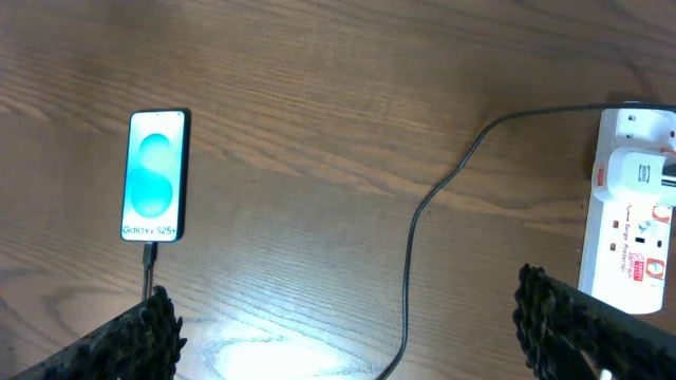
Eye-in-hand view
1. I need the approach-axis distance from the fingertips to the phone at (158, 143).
Approx. 0.32 meters.
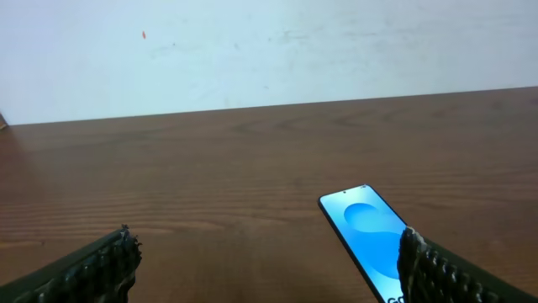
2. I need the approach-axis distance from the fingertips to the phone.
Approx. 0.17 meters.
